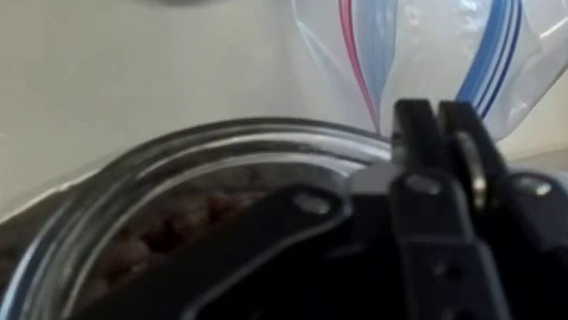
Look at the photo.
| camera-to-point at (340, 107) distance | 38.6 cm |
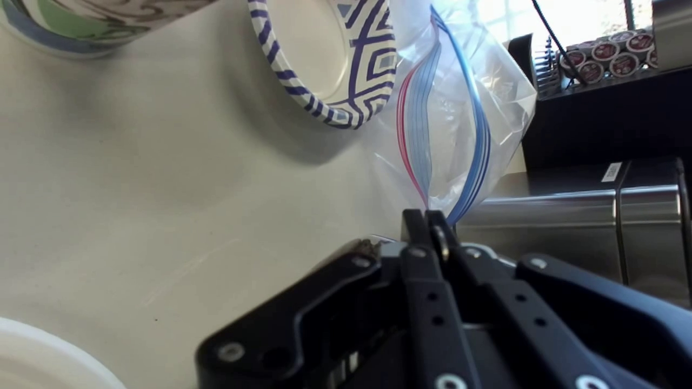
| camera-to-point at (394, 230) distance | 38.3 cm |
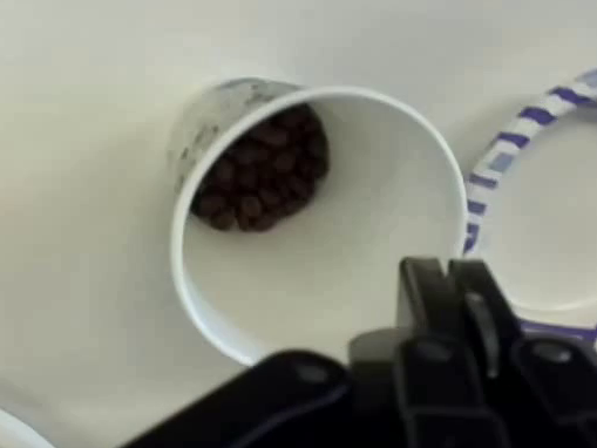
| camera-to-point at (253, 25) distance | 33.5 cm |
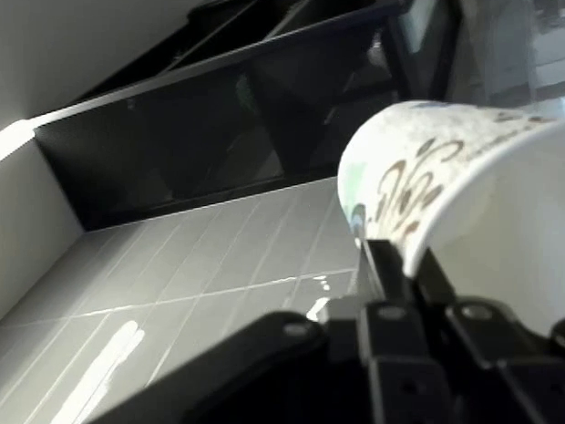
| camera-to-point at (436, 412) distance | 9.1 cm |
